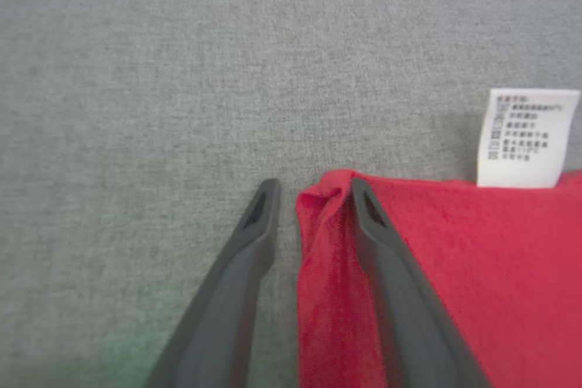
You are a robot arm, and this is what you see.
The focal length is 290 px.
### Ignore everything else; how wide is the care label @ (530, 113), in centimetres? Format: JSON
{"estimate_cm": 2.9}

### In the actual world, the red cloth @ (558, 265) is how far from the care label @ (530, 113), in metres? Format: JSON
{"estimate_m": 0.054}

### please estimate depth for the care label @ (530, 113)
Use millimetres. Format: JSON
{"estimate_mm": 94}

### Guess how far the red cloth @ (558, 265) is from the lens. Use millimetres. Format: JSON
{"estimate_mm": 96}

